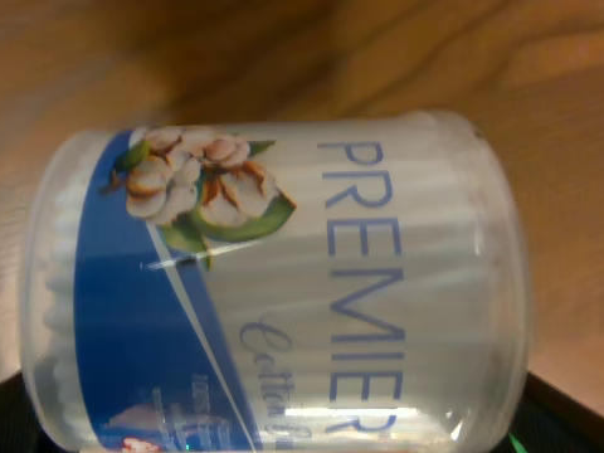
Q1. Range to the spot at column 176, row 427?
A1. 2.4 in

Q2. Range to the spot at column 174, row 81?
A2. 6.2 in

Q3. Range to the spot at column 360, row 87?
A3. 7.2 in

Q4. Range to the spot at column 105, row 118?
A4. 6.1 in

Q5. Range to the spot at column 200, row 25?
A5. 6.1 in

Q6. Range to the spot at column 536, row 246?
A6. 9.9 in

